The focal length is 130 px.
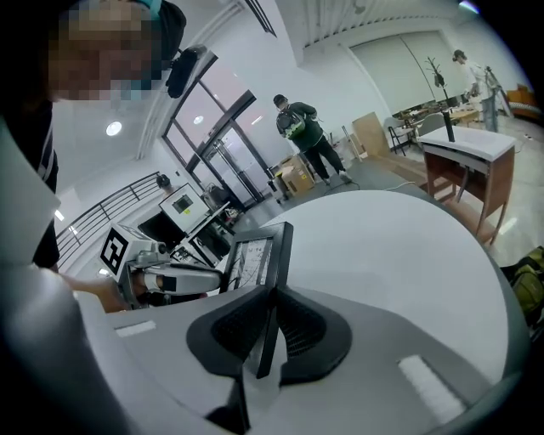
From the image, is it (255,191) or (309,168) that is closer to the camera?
(309,168)

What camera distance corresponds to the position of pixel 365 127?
2006 mm

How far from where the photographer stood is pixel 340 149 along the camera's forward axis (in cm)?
207.7

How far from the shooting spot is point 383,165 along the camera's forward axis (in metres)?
1.508

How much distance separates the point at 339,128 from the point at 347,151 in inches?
22.70

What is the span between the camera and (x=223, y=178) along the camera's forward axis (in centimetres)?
398.6

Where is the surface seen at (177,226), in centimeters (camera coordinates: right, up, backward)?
(-102.6, -6.2, -118.8)

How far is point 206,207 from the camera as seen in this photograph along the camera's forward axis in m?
1.419

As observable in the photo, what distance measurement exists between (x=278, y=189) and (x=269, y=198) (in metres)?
1.187

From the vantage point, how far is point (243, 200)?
4261mm

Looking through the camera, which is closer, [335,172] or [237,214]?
[335,172]

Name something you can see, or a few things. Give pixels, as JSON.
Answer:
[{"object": "wooden desk", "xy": [472, 161]}]

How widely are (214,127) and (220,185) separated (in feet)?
5.973

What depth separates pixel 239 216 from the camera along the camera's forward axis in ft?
13.950

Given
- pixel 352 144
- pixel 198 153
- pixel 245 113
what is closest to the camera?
pixel 352 144

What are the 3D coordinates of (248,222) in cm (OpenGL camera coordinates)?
(-63.8, -4.2, -327.7)

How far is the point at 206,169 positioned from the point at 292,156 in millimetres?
2997

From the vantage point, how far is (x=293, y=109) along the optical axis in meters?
1.461
